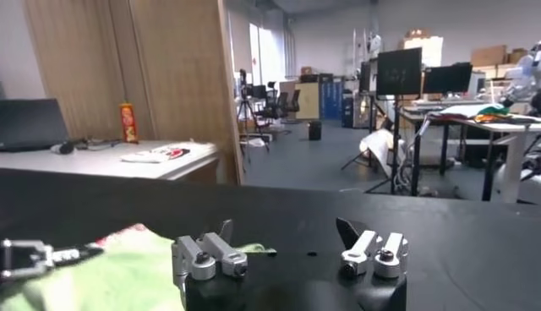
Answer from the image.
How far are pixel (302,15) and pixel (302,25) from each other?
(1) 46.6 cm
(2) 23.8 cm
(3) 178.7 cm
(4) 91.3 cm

2

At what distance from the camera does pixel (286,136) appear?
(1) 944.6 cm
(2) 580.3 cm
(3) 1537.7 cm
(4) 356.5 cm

2

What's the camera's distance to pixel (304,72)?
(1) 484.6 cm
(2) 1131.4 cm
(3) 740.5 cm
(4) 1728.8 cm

3

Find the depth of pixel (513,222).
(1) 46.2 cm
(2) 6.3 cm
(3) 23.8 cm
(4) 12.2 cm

1

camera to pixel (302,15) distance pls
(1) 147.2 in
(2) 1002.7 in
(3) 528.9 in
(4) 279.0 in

4

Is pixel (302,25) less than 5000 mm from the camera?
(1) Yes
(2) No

2

